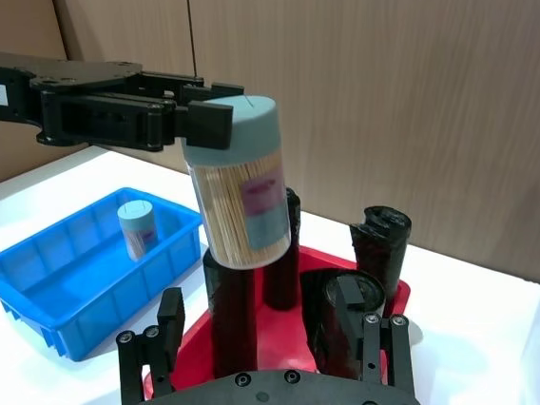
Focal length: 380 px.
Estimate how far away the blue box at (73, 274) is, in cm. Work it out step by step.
Physical span ~ 24.9 cm
Edges: (21, 319), (163, 199)
Apparent span = sqrt((163 - 21)**2 + (319 - 199)**2) = 186 px
Depth = focal length * physical span / apparent span = 380 * 24.9 / 186 = 50.9 cm
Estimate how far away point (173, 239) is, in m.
0.498
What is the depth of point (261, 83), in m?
0.620
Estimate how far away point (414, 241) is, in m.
0.583
